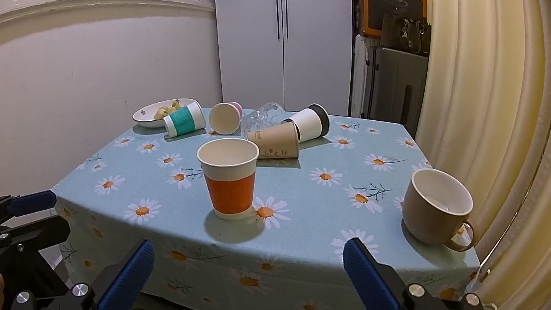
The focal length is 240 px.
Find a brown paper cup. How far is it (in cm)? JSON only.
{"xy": [278, 142], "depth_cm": 40.3}
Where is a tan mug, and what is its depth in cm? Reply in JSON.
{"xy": [440, 220], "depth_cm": 20.1}
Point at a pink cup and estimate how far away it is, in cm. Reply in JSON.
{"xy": [225, 115], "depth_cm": 52.7}
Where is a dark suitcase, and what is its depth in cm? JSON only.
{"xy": [395, 80], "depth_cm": 98.4}
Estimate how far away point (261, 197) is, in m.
0.351
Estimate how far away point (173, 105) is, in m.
0.678
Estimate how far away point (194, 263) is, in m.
0.312
